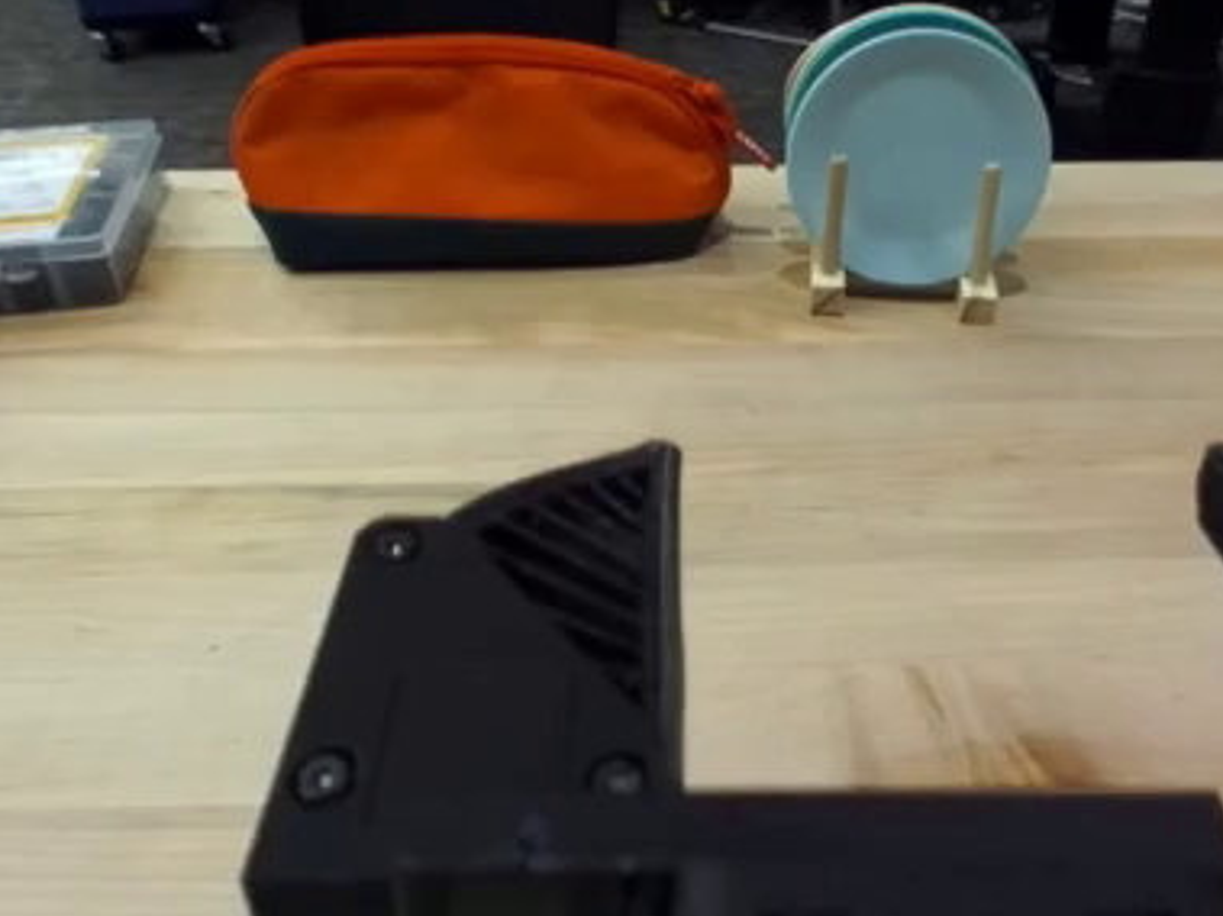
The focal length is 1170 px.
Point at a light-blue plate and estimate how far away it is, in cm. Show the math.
Position in the image: (927, 108)
Endpoints: (799, 215), (1038, 96)
Span in the image = sqrt((1038 - 799)**2 + (215 - 96)**2) = 267 px
Actual span ~ 11.4 cm
Depth = focal length * actual span / span in the image = 1170 * 11.4 / 267 = 50.0 cm
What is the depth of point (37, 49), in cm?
302.2
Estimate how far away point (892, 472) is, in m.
0.454
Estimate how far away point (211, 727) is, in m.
0.357
